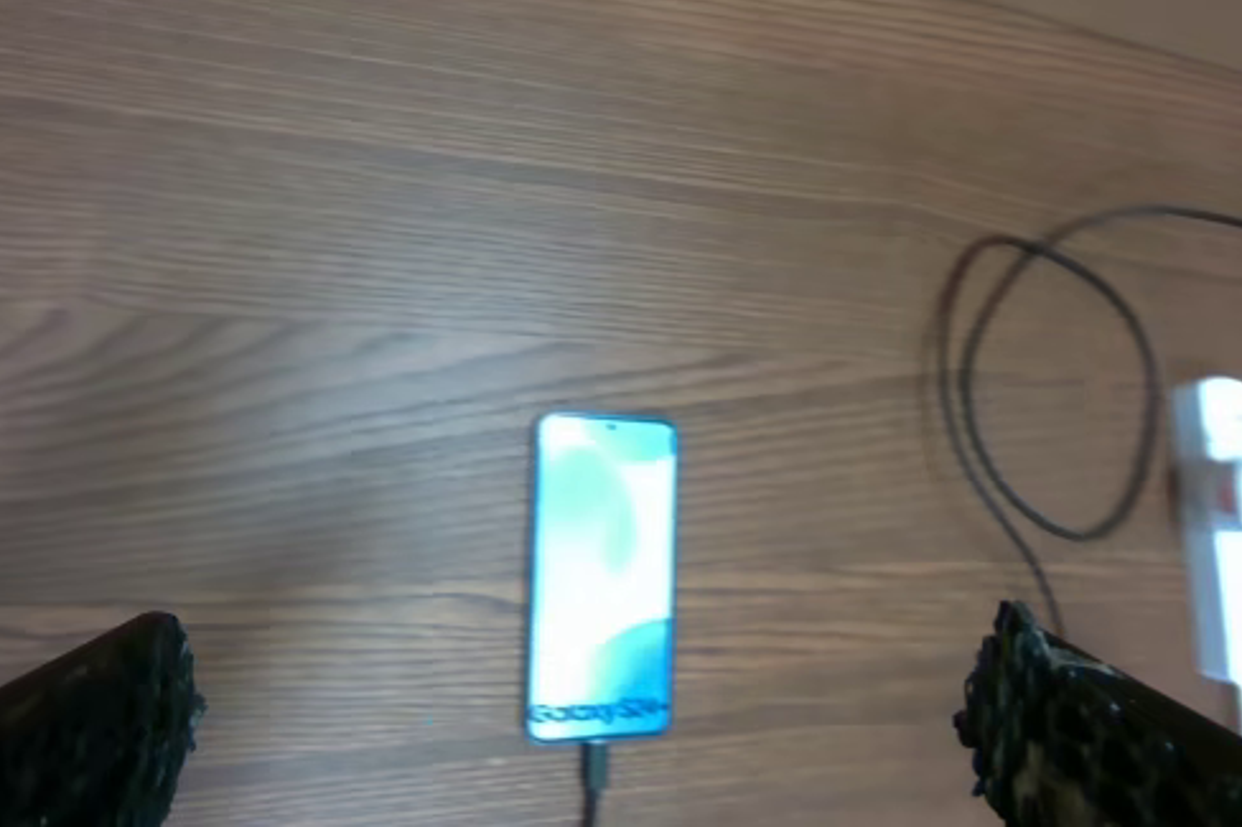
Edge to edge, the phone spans 74 millimetres.
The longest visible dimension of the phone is 158 millimetres.
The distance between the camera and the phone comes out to 419 millimetres.
